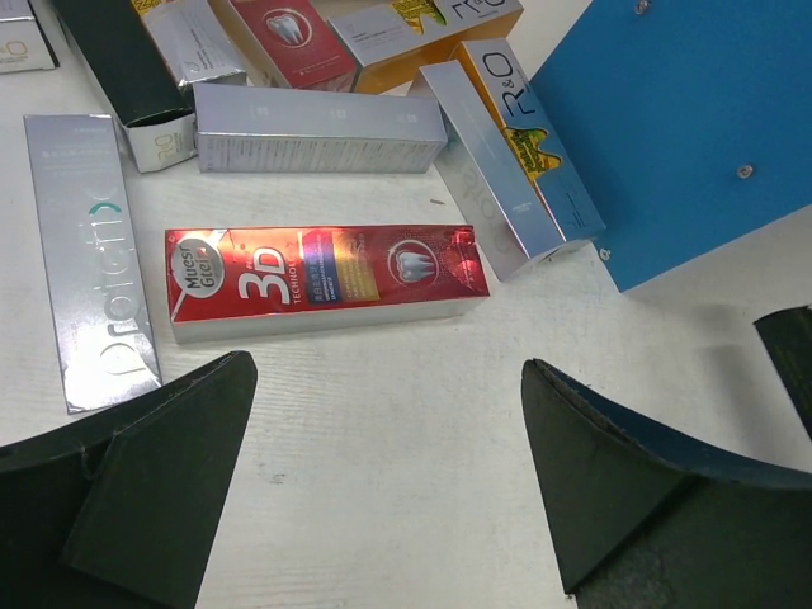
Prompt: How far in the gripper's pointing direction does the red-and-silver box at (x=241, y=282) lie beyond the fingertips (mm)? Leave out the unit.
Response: 106

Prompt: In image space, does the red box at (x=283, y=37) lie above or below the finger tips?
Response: above

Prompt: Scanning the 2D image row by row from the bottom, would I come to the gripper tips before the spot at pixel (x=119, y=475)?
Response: no

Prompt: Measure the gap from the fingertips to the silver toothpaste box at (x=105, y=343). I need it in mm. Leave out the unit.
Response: 175

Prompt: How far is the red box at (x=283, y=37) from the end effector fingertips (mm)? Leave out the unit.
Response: 293

